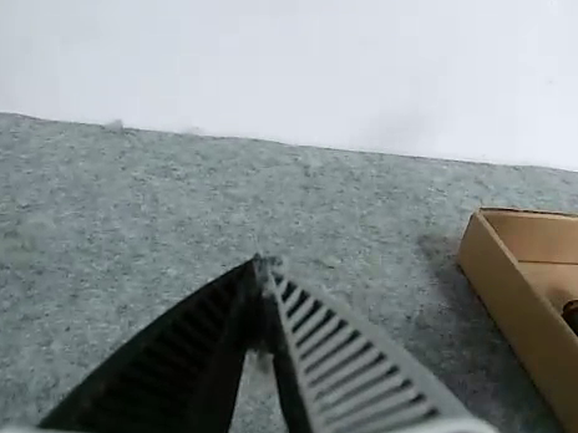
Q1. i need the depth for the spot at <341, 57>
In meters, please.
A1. 0.455 m.

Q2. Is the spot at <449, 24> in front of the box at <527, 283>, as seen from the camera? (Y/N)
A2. N.

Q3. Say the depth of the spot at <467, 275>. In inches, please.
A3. 14.5 in.

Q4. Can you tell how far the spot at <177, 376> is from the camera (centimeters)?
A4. 9.7 cm.

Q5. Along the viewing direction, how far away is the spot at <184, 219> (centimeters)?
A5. 36.7 cm.

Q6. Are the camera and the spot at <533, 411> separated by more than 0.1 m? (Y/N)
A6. Y.

